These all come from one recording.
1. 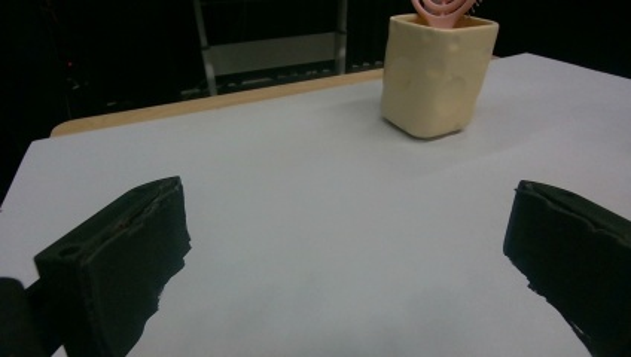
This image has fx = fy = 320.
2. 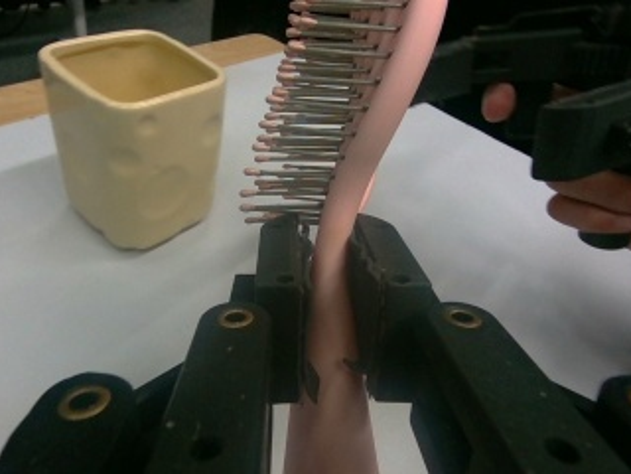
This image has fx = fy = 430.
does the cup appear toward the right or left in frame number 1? right
